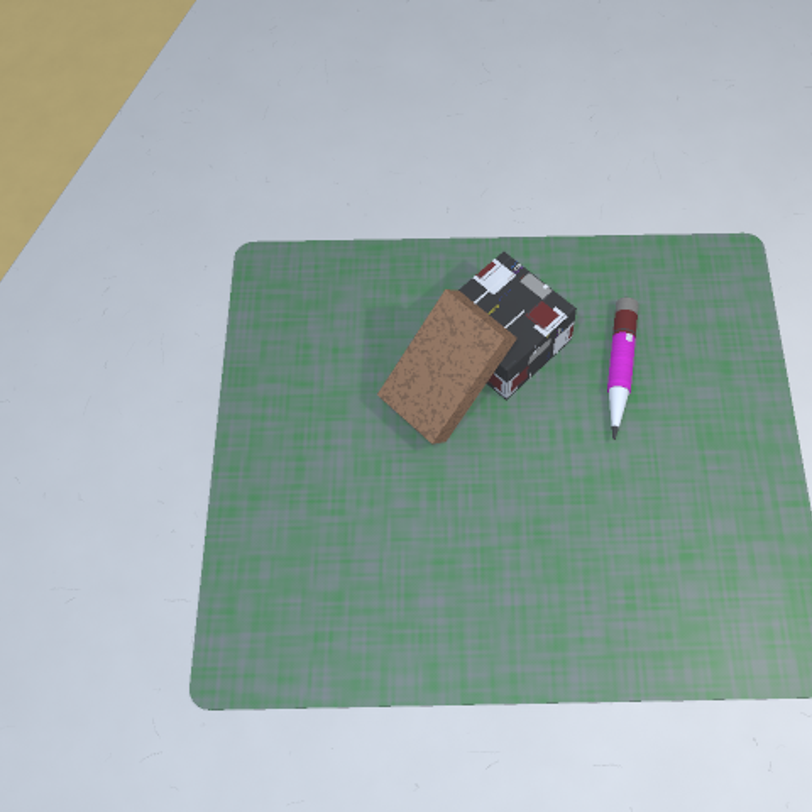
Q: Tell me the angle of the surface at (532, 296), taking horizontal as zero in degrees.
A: 0°
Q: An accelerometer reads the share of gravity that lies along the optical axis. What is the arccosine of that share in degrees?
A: 27°
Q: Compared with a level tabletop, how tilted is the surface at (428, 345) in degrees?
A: 39°
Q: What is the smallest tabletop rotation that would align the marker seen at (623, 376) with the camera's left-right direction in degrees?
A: 80°
